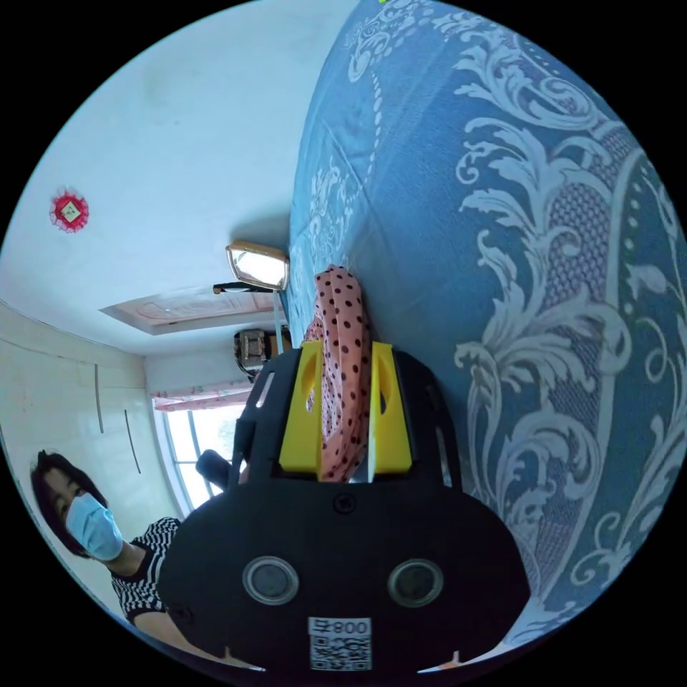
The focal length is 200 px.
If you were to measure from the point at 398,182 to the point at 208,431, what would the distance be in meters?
3.954

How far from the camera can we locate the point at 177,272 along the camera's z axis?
2.952 ft

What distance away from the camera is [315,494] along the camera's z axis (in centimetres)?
4.6

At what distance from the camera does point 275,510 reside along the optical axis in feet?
0.134

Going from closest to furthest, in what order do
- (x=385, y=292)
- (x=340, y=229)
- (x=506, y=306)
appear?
1. (x=506, y=306)
2. (x=385, y=292)
3. (x=340, y=229)

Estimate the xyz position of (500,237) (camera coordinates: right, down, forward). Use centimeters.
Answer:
(6.6, -4.7, 6.3)

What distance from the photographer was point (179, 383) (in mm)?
2590

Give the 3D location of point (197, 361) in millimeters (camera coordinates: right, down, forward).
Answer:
(-2429, 207, 2732)

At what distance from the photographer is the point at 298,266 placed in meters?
0.665

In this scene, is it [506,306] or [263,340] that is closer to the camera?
[506,306]

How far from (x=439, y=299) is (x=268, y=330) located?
2.641 meters

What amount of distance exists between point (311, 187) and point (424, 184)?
1.339 ft

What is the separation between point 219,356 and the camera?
112.15 inches

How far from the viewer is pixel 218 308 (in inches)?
70.20

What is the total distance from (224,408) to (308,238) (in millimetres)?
3359

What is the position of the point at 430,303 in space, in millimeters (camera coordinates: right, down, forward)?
(52, -28, 116)

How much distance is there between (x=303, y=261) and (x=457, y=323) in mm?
572

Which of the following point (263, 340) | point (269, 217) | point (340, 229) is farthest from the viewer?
point (263, 340)

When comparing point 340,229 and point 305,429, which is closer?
point 305,429

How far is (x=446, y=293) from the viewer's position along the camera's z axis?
102 millimetres

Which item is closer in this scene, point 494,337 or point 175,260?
point 494,337

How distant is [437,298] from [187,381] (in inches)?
146.01

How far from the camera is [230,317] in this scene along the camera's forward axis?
205.3cm
